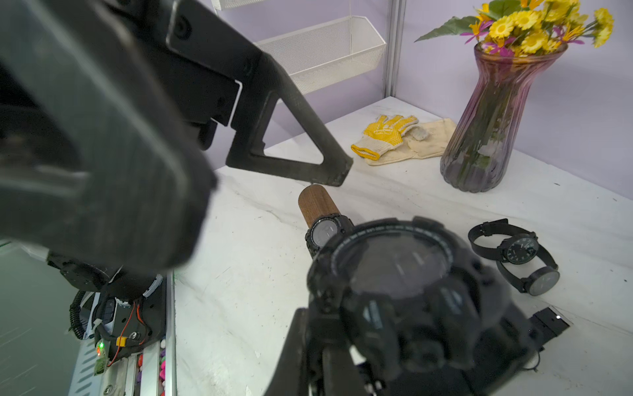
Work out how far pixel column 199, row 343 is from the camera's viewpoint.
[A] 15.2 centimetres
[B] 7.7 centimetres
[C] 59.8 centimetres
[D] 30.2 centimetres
D
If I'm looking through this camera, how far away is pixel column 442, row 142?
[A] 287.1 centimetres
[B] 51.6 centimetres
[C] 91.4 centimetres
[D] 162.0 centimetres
B
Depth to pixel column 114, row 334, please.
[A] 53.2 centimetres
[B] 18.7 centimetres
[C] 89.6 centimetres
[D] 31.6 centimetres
D
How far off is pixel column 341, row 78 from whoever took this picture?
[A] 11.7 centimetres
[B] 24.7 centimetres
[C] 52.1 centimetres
C
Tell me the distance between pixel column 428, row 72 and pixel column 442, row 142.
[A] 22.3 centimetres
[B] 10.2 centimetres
A
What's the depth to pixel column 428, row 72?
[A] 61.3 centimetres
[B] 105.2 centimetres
A
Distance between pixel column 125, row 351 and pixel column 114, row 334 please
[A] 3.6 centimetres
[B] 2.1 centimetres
A
